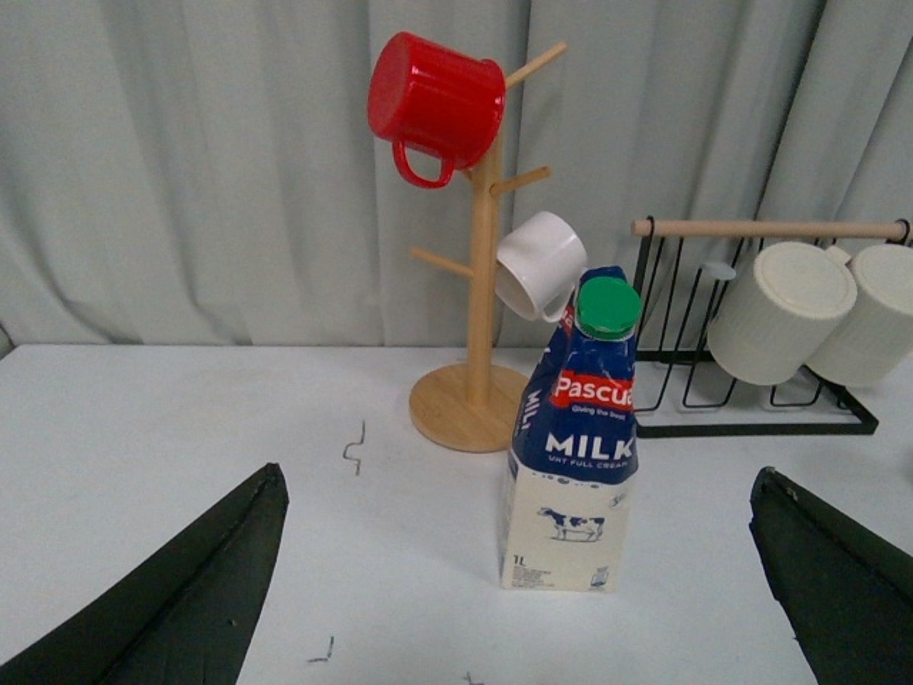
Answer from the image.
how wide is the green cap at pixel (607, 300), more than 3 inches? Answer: No.
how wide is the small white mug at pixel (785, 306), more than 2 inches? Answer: Yes.
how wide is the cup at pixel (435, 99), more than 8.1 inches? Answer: No.
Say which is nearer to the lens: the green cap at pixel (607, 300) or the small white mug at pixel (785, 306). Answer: The green cap.
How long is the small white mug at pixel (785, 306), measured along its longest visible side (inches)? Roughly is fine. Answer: 5 inches.
